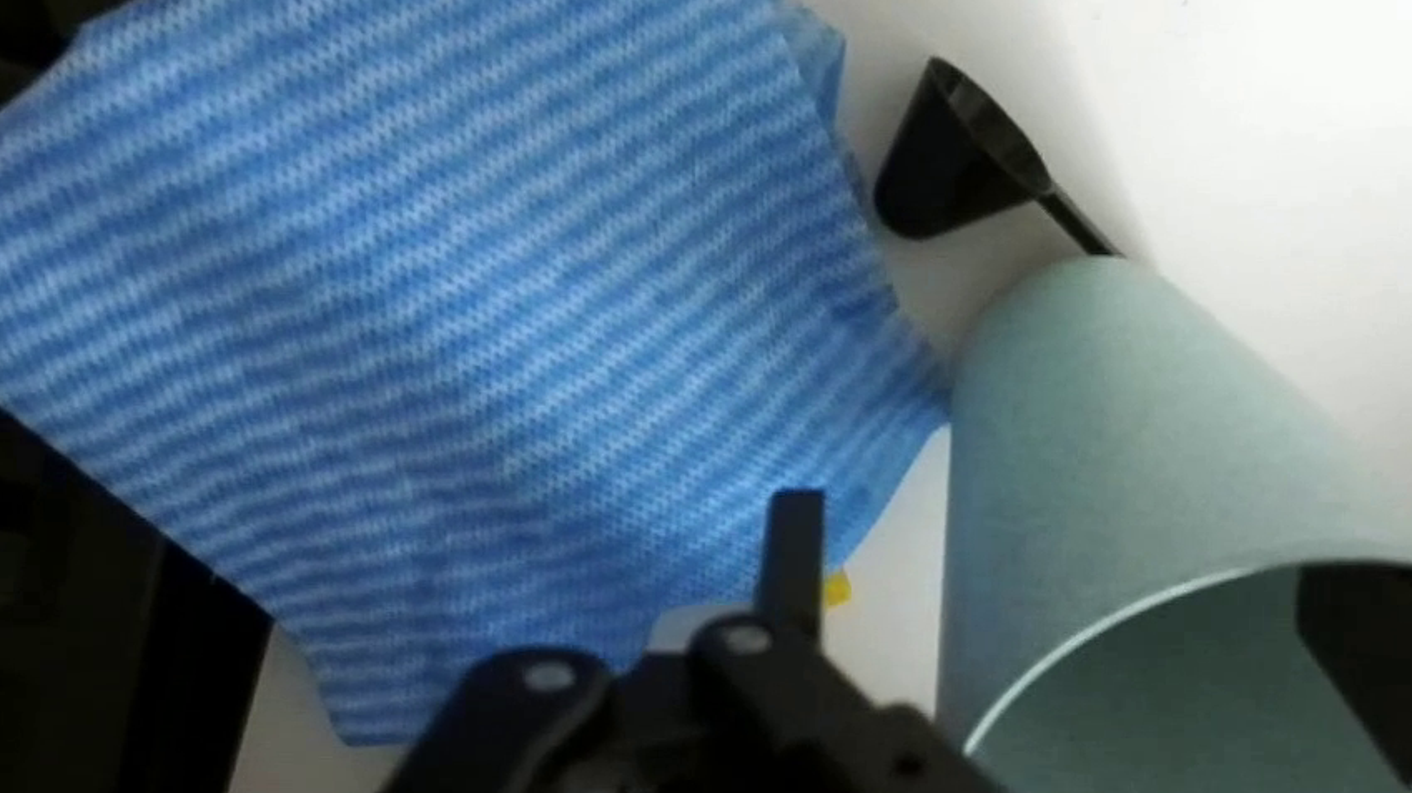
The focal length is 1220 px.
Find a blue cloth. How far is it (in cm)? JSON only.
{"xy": [439, 240], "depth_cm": 19.4}
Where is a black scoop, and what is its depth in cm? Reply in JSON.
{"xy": [952, 167], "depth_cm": 25.0}
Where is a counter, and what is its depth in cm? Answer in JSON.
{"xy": [1352, 223], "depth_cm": 27.4}
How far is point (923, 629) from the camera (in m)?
0.29
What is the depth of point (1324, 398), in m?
0.29
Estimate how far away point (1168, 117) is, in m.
0.26
